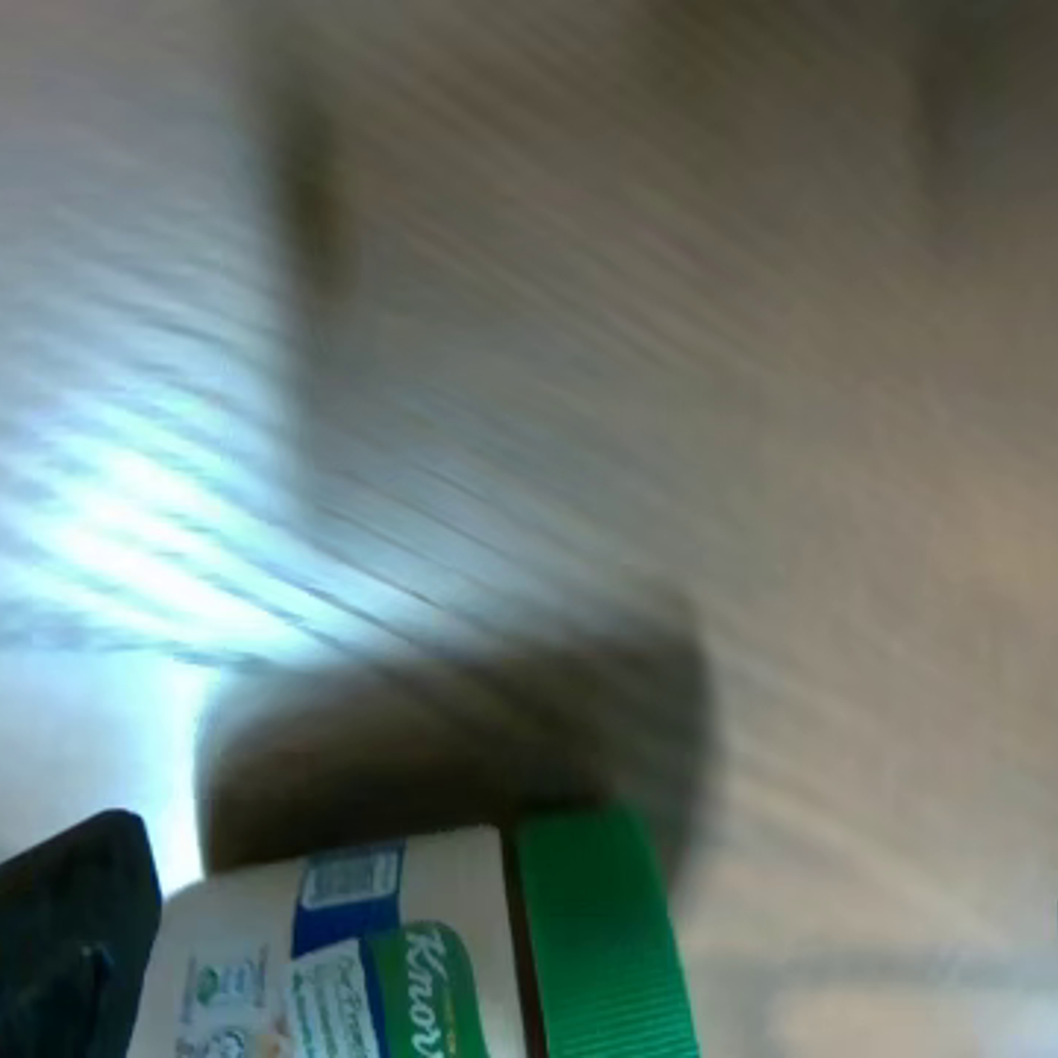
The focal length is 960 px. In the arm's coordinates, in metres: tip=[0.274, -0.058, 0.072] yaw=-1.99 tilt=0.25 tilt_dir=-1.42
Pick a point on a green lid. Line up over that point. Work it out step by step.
Green lid: at (606, 959)
Going straight down, the gripper lands at: (502, 570)
Offset right in the image ≈ 0.010 m
Offset up in the image ≈ -0.044 m
Image right, in the arm's axes = (cos(yaw), sin(yaw)) = (cos(-1.99), sin(-1.99)) = (-0.407, -0.913)
Image up, in the arm's axes = (-sin(yaw), cos(yaw)) = (0.913, -0.407)
Move = offset right · image right + offset up · image up = 0.010 · (-0.407, -0.913) + (-0.044) · (0.913, -0.407) = (-0.044, 0.009) m
New position = tip + move = (0.274, -0.058) + (-0.044, 0.009) = (0.230, -0.049) m
Length of the move = √((-0.044)² + 0.009²) = 0.045 m
Lined up to begin with (within 0.02 m)? 0.045 ≥ 0.02, so no
